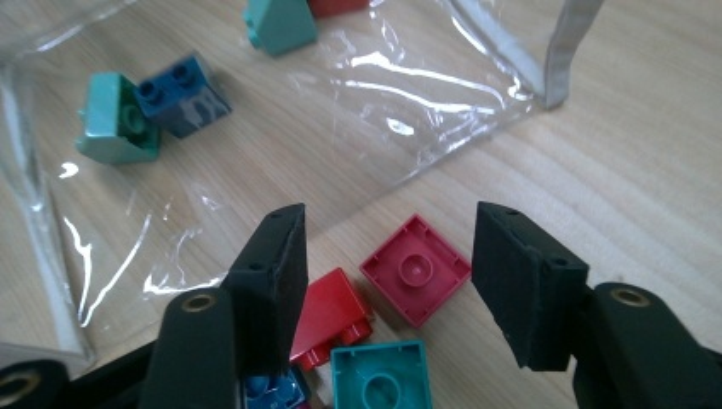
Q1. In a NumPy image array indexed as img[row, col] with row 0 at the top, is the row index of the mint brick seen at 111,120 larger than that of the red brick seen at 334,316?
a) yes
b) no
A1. b)

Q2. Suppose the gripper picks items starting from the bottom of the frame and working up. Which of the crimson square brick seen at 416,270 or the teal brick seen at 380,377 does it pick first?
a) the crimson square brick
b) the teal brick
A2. b)

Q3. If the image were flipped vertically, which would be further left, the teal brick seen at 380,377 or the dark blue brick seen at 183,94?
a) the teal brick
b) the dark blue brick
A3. b)

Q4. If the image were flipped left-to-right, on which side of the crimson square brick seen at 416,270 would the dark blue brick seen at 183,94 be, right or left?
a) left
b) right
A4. b)

